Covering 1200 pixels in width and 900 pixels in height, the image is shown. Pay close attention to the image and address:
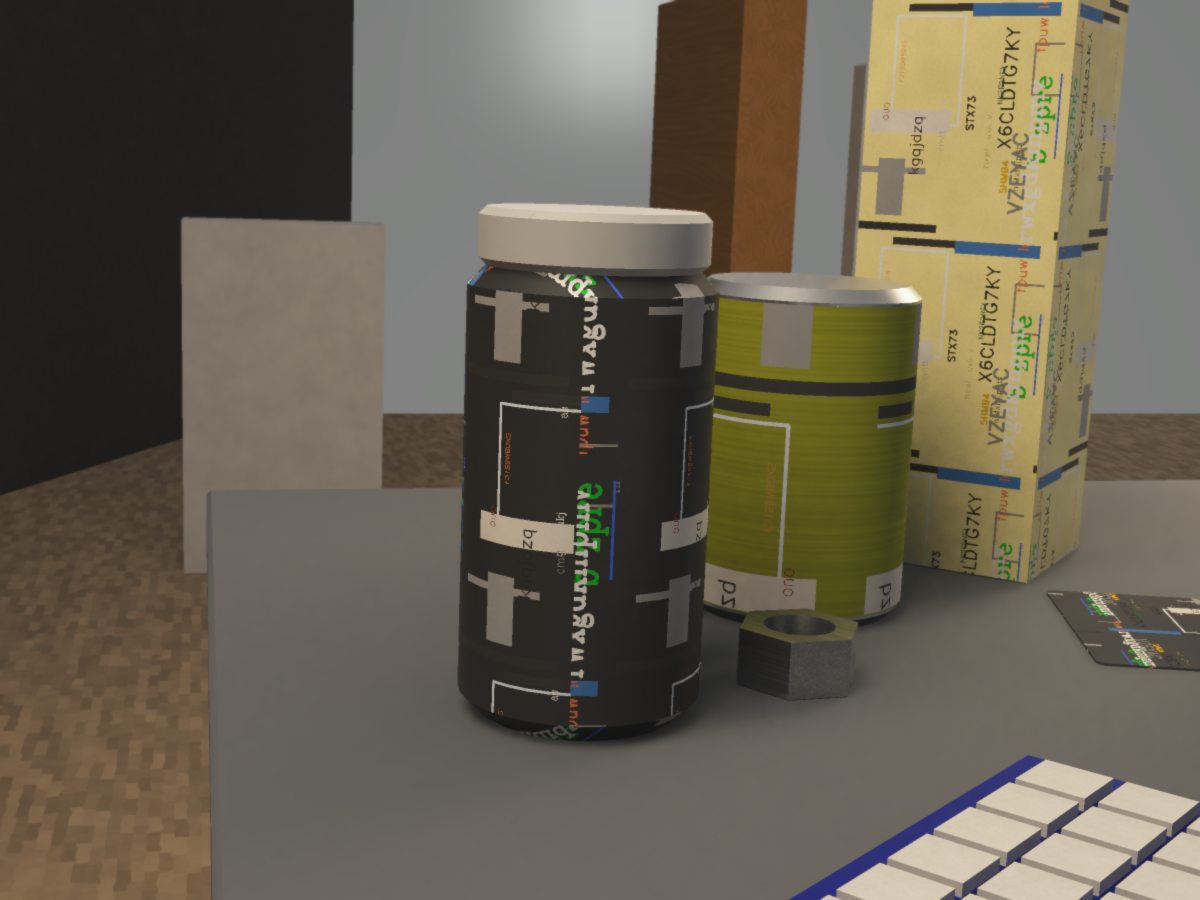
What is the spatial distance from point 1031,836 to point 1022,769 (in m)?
0.045

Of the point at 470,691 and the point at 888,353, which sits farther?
the point at 888,353

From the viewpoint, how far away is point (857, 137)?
3.487 meters

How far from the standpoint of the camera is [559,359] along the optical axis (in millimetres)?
398

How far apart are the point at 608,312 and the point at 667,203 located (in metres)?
3.622

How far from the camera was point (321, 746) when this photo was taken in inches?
16.16

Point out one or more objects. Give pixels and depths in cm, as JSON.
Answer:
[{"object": "jar", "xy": [586, 468], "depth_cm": 40.2}, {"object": "nut", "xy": [796, 656], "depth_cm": 45.6}]

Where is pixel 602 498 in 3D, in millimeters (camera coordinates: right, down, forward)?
(1, 12, 404)

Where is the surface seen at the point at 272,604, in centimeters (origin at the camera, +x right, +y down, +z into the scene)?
(-10.7, 5.0, 53.3)

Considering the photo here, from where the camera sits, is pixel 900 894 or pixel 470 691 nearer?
pixel 900 894

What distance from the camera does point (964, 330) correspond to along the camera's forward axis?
0.595m

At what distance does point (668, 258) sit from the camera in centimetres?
40.1

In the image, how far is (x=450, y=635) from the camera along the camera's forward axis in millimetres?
507

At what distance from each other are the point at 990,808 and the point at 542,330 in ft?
0.499

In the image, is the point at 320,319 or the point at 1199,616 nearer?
the point at 1199,616

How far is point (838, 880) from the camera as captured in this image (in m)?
0.313

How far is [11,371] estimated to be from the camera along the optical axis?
11.798 feet

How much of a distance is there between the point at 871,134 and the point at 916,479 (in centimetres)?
12.9
